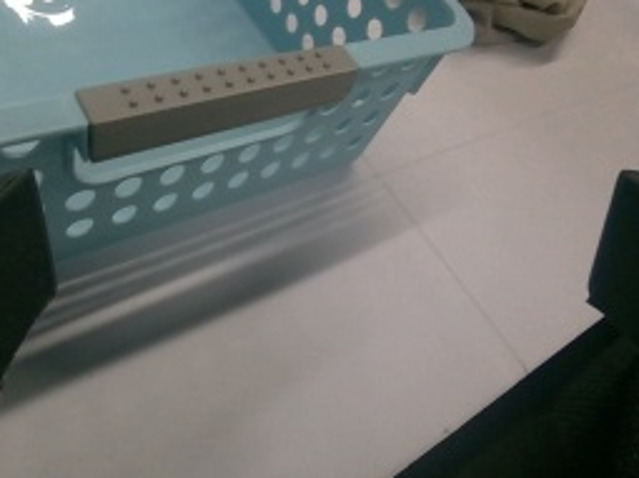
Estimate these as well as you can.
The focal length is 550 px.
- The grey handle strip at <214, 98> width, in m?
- Around 0.016 m across.
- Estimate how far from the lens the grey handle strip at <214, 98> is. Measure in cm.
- The camera is 13.2 cm from the grey handle strip at <214, 98>.
